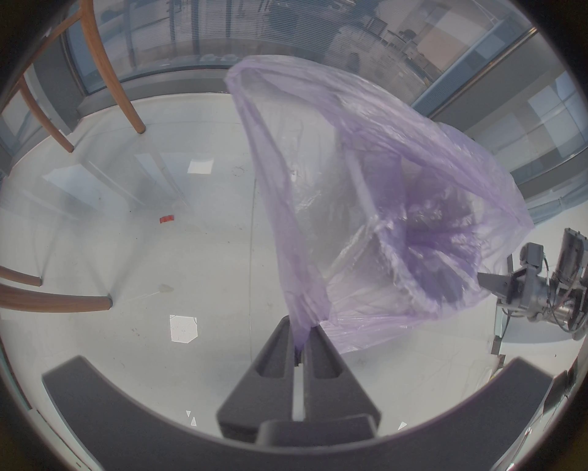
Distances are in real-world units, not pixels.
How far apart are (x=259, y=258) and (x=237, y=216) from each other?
0.306 ft

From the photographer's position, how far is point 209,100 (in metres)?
0.358

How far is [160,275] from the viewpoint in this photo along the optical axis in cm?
24.0

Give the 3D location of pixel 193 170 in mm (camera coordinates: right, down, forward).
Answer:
(-221, -145, 300)

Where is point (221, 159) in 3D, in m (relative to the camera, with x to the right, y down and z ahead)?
(-0.164, -0.172, 0.322)

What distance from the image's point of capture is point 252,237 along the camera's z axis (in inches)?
11.99

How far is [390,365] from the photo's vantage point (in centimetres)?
30.8

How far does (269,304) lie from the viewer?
0.930 feet

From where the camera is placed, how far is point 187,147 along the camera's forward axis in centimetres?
30.7

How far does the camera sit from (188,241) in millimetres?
270

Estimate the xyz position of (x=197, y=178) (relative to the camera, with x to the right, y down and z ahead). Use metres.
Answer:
(-0.208, -0.124, 0.299)

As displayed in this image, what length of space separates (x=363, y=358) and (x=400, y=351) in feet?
0.448

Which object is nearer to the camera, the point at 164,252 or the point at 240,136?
the point at 164,252

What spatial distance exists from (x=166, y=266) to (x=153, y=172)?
0.218 m

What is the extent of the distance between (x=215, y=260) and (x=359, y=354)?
0.374 m

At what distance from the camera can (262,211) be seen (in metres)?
0.321

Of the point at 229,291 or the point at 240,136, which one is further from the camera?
the point at 240,136

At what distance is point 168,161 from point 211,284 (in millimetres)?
296

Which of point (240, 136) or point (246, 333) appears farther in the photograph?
point (240, 136)

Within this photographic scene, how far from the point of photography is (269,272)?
298 millimetres

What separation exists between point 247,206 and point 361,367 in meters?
0.447
